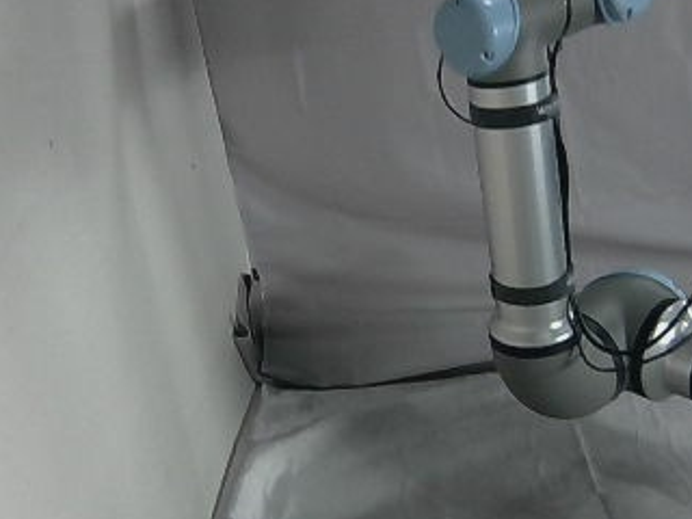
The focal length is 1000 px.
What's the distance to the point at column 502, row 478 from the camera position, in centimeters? 122.7cm
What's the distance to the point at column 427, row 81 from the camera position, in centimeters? 140.2cm
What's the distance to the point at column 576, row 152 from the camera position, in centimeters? 142.2cm
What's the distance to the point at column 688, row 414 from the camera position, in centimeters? 130.2cm
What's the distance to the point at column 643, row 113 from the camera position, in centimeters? 139.4cm
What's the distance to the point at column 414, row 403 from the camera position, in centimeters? 141.8cm
